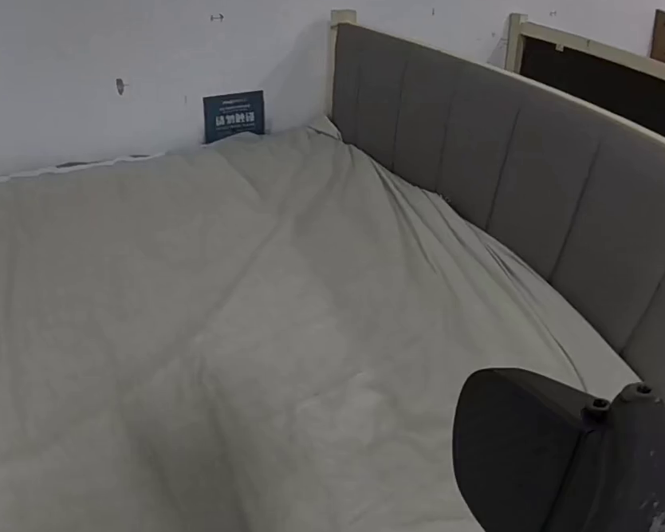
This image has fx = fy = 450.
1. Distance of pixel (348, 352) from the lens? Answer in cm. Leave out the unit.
62.3
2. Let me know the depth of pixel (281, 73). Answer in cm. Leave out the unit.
120.3
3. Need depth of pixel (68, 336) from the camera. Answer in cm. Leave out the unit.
56.9
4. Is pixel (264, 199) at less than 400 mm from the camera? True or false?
False
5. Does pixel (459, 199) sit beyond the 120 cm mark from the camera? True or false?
False
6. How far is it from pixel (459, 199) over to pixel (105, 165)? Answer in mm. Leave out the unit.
832
